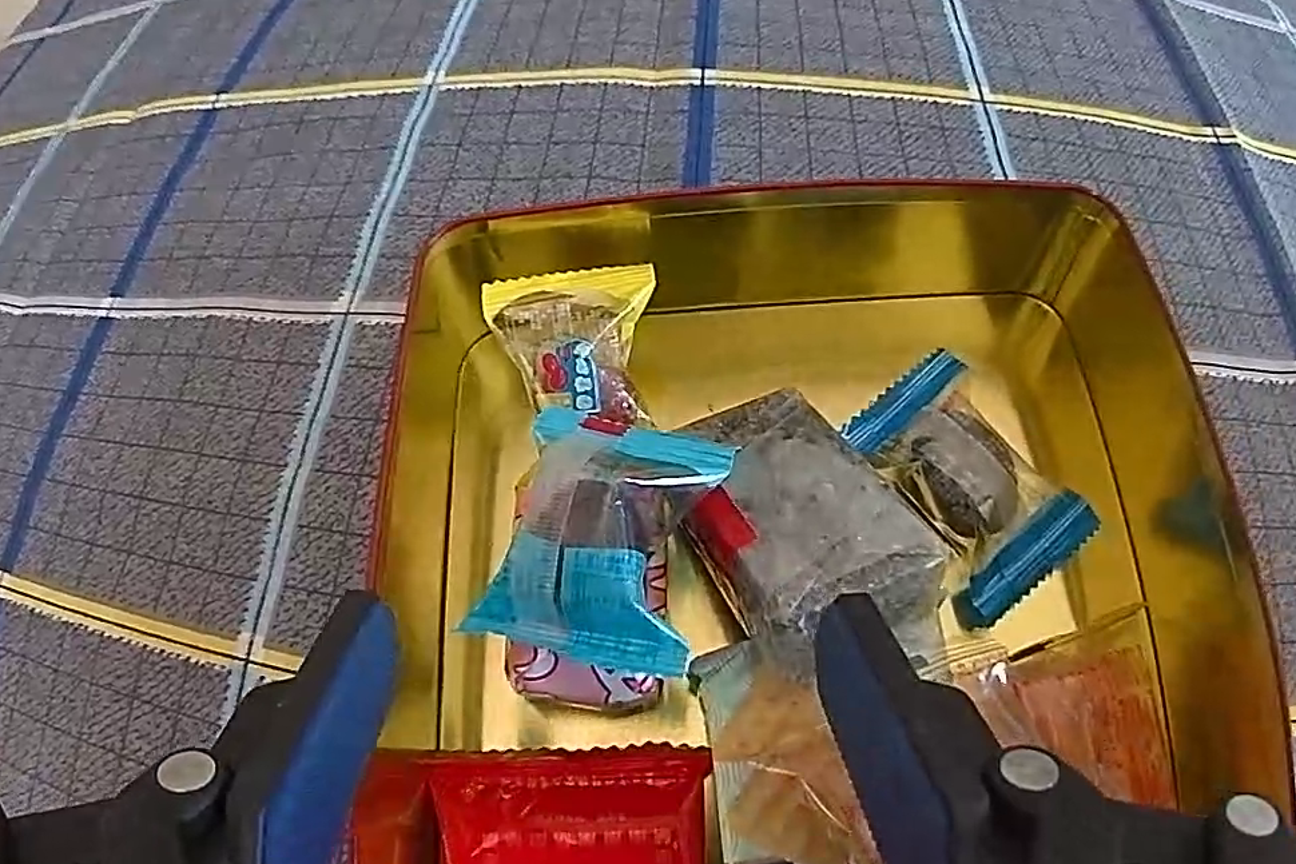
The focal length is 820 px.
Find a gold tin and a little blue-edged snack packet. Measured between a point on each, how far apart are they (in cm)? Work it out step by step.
Gold tin: at (823, 289), depth ≈ 22.0 cm
Little blue-edged snack packet: at (608, 493), depth ≈ 15.0 cm
Offset across the image ≈ 7.6 cm
Depth offset = 22.0 - 15.0 = 7.0 cm
Distance = √(offset across the image² + depth offset²) = √(7.6² + 7.0²) = 10.3 cm
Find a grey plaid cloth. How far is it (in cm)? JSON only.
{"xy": [222, 138], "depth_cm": 30.3}
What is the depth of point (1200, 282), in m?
0.218
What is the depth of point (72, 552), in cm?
21.4
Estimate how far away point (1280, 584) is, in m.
0.167
